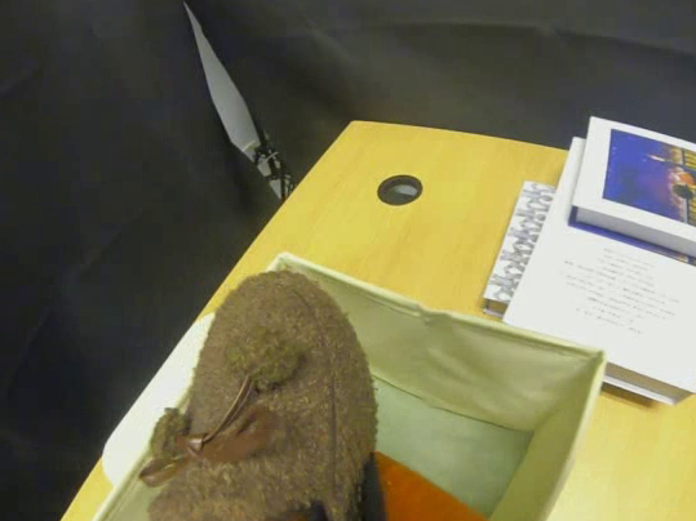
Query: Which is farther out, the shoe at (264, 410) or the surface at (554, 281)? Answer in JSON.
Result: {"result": "surface at (554, 281)"}
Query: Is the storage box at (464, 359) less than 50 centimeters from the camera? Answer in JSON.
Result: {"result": true}
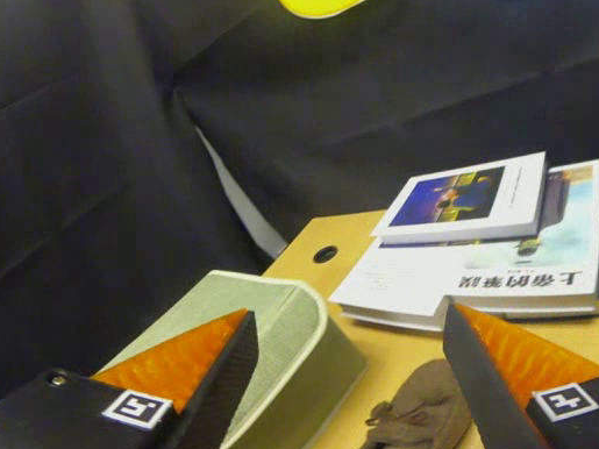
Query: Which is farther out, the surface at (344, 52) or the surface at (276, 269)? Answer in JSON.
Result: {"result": "surface at (276, 269)"}
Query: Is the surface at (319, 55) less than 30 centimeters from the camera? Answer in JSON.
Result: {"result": false}
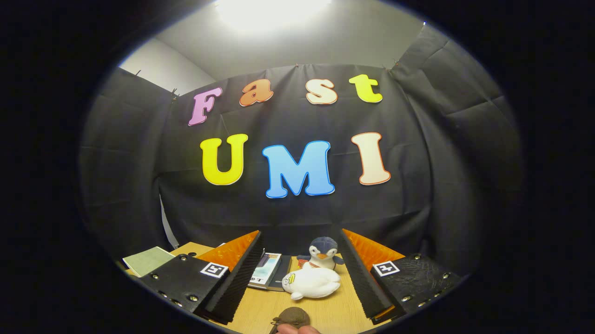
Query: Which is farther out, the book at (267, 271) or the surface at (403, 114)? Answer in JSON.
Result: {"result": "surface at (403, 114)"}
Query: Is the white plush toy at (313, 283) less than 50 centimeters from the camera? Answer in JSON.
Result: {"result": true}
